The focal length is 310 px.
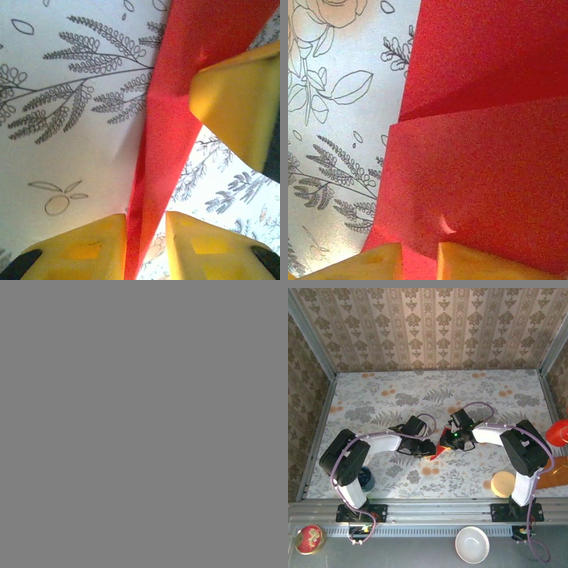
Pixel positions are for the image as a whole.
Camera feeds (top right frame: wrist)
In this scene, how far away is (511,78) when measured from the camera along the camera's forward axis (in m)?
0.064

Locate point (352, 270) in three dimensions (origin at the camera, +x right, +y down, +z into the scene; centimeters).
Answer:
(-1.8, 3.0, 7.2)

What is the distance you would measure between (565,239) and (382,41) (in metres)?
0.064

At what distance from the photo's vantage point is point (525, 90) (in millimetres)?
63

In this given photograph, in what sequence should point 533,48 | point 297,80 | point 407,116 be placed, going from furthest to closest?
point 297,80 > point 407,116 > point 533,48

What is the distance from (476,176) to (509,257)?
0.071ft

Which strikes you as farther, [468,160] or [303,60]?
[303,60]

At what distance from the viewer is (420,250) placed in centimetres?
9.5

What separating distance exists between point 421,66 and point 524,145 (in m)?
0.031

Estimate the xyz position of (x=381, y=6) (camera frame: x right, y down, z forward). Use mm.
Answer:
(-12, -34, 78)

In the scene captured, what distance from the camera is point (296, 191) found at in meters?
0.133

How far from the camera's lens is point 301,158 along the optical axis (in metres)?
0.122

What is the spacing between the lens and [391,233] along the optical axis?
10.2cm

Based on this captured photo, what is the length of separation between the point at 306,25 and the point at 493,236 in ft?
0.273

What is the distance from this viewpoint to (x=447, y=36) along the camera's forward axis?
0.069m

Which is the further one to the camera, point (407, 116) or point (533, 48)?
point (407, 116)

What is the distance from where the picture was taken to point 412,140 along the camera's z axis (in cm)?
8.2

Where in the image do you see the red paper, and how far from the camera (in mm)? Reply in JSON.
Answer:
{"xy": [519, 155], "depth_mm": 66}
